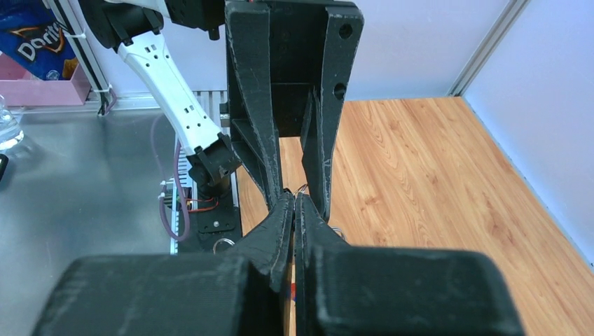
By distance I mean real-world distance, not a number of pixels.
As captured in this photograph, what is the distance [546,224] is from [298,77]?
782mm

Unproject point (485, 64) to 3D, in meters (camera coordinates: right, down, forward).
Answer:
(0.553, -0.296, 0.862)

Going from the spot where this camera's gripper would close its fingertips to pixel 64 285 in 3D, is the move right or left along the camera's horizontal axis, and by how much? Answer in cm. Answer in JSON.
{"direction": "left", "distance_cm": 1.9}

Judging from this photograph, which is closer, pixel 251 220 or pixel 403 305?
pixel 403 305

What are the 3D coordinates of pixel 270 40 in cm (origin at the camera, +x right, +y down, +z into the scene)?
(-1.3, -7.0, 16.7)

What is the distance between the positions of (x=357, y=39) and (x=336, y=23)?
16 millimetres

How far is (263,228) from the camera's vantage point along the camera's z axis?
100mm

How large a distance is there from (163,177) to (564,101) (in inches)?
35.52

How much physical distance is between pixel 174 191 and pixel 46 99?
400mm

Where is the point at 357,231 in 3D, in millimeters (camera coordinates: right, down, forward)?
(130, 133, 614)

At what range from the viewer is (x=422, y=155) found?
29.98 inches

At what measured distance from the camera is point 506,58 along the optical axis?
0.795 meters

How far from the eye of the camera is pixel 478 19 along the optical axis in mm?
773

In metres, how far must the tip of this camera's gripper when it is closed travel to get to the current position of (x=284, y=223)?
0.046

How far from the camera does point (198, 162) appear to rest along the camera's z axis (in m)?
0.503

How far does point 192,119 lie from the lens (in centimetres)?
49.0

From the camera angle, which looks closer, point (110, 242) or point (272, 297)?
point (272, 297)

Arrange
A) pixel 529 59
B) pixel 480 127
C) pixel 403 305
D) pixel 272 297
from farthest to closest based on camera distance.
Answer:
pixel 480 127 → pixel 529 59 → pixel 272 297 → pixel 403 305

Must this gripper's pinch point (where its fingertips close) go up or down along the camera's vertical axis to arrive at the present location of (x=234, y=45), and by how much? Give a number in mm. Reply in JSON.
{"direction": "up", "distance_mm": 79}

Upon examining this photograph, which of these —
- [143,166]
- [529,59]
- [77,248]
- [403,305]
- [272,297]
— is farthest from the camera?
[529,59]

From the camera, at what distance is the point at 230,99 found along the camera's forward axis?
0.188 meters

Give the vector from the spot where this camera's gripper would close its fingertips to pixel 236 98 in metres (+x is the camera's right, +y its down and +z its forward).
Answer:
(-0.030, -0.060, 0.039)

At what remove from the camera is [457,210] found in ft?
2.211

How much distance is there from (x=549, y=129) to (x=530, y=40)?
0.225 m

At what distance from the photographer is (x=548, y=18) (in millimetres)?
690

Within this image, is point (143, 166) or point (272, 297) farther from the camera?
point (143, 166)

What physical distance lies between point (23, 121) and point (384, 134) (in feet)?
2.832
